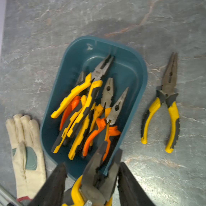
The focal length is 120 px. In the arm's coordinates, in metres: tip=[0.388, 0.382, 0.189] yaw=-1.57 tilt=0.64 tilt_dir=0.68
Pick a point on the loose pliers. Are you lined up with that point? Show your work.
Loose pliers: at (166, 101)
Where the gripper would land, going straight down: (120, 136)
Offset right in the image ≈ 0.070 m
Offset up in the image ≈ 0.055 m
Image right, in the arm's axes = (cos(yaw), sin(yaw)) = (cos(-1.57), sin(-1.57)) = (0.001, -1.000)
Image up, in the arm's axes = (-sin(yaw), cos(yaw)) = (1.000, 0.001)
Move = offset right × image right + offset up × image up = 0.070 × (0.001, -1.000) + 0.055 × (1.000, 0.001) = (0.055, -0.070) m
New position = tip + move = (0.388, 0.382) + (0.055, -0.070) = (0.443, 0.312) m
Length of the move = √(0.055² + (-0.070)²) = 0.089 m
Lined up (within 0.02 m)? 0.089 ≥ 0.02, so no
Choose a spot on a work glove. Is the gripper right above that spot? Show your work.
Work glove: at (25, 142)
Where the gripper would land, going straight down: (120, 136)
Offset right in the image ≈ -0.303 m
Offset up in the image ≈ -0.065 m
Image right, in the arm's axes = (cos(yaw), sin(yaw)) = (cos(-1.57), sin(-1.57)) = (0.001, -1.000)
Image up, in the arm's axes = (-sin(yaw), cos(yaw)) = (1.000, 0.001)
Move = offset right × image right + offset up × image up = -0.303 × (0.001, -1.000) + (-0.065) × (1.000, 0.001) = (-0.065, 0.303) m
New position = tip + move = (0.388, 0.382) + (-0.065, 0.303) = (0.323, 0.685) m
Length of the move = √((-0.065)² + 0.303²) = 0.310 m
Lined up (within 0.02 m)? 0.310 ≥ 0.02, so no
